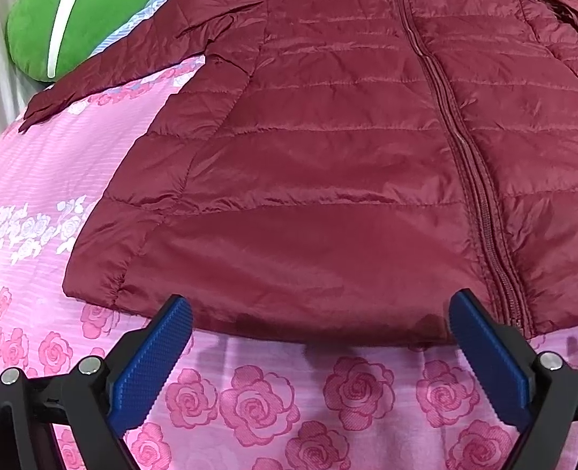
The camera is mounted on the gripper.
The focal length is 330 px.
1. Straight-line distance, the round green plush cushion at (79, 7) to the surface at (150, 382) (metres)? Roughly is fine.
0.80 m
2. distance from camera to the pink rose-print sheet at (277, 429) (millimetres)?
143 mm
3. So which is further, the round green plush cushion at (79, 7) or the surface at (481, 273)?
the round green plush cushion at (79, 7)
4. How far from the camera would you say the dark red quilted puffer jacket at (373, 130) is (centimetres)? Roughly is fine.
23 cm
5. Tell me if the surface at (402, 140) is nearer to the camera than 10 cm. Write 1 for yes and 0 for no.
0
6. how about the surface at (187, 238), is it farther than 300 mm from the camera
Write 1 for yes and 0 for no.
0
